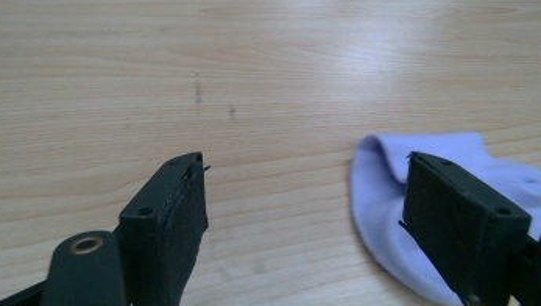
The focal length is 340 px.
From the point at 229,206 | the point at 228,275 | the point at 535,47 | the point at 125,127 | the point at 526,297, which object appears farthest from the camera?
the point at 535,47

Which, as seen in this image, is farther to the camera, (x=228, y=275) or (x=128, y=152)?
(x=128, y=152)

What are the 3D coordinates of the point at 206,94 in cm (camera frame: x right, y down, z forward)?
(-4.2, -3.9, 22.5)

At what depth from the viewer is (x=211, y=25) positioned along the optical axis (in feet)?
0.894

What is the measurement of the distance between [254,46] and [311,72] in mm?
50

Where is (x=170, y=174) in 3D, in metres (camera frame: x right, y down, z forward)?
(-0.026, 0.005, 0.086)

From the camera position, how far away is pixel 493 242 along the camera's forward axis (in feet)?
0.231

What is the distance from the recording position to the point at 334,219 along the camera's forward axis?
0.179 meters

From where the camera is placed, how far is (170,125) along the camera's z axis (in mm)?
205

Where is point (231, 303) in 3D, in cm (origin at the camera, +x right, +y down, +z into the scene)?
(-1.7, 6.6, 14.8)

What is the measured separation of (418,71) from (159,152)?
0.206 m

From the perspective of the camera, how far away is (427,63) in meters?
0.275

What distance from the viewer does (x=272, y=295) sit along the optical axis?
15.2 cm

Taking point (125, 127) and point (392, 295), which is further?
point (125, 127)

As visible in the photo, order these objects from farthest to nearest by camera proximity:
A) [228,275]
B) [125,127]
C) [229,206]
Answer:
[125,127]
[229,206]
[228,275]

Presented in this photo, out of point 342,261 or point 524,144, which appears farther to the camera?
point 524,144

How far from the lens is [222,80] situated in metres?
0.235

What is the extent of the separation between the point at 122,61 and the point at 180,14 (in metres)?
0.070

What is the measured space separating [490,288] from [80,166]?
0.187 metres

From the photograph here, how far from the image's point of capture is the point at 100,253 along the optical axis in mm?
63

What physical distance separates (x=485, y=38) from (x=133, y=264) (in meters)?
0.355

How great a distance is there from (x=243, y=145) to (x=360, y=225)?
80 millimetres

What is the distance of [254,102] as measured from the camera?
22.5cm
